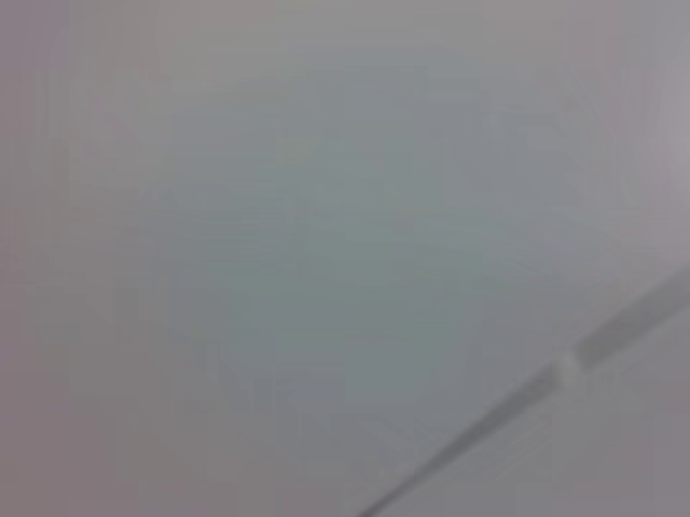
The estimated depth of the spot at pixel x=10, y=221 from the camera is 13.1 inches.
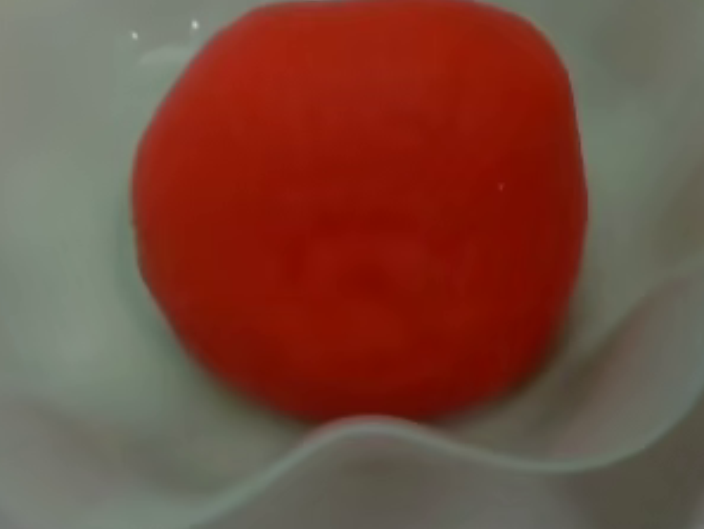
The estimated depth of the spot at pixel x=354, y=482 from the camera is 10.3 inches.
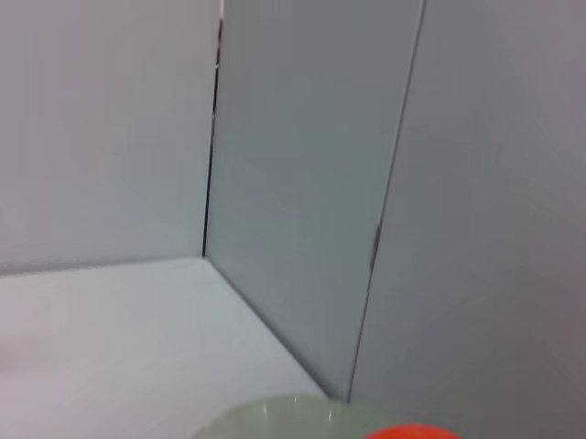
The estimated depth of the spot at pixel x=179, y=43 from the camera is 30.1 inches.
